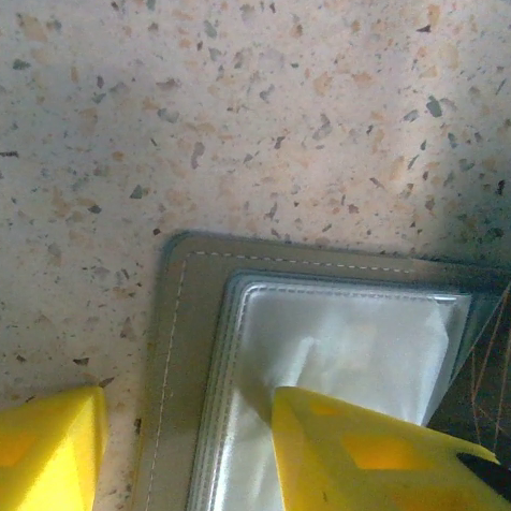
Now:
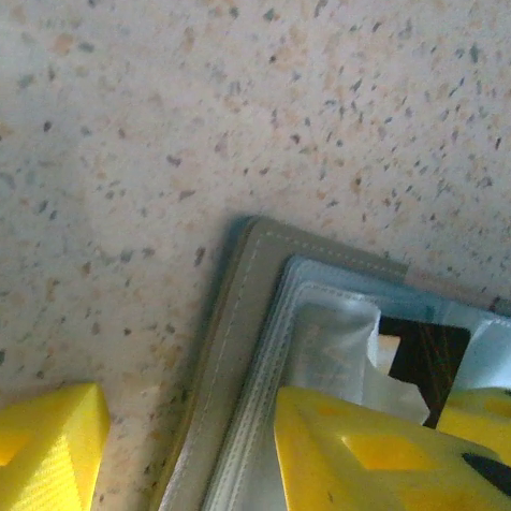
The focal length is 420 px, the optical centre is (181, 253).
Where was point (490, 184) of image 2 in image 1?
[499, 234]
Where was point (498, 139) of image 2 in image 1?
[500, 182]
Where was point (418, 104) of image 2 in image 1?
[364, 195]
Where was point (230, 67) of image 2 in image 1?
[109, 259]
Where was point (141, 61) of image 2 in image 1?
[14, 294]
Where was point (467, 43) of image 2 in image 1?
[420, 100]
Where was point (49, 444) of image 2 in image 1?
on the gripper
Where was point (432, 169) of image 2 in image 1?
[405, 251]
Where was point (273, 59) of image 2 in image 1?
[156, 231]
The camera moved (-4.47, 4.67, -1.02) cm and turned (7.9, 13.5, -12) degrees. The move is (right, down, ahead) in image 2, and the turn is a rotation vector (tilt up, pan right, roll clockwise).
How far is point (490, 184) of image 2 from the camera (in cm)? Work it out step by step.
In image 1: (499, 234)
Lens distortion: too large to triangulate
Depth by eye ≈ 13.0 cm
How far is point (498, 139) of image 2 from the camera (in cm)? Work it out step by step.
In image 1: (500, 182)
Lens distortion: too large to triangulate
Depth by eye ≈ 12.7 cm
